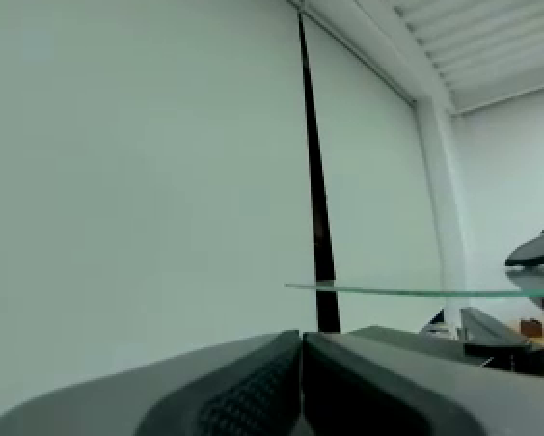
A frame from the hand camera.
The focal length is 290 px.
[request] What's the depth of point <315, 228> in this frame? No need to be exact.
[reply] That's 1.3 metres.
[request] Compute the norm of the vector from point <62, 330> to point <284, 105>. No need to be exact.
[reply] Somewhere around 1.1 metres.
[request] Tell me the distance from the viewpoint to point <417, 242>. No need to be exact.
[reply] Approximately 2.1 metres.
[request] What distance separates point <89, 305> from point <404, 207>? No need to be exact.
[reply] 2.0 metres
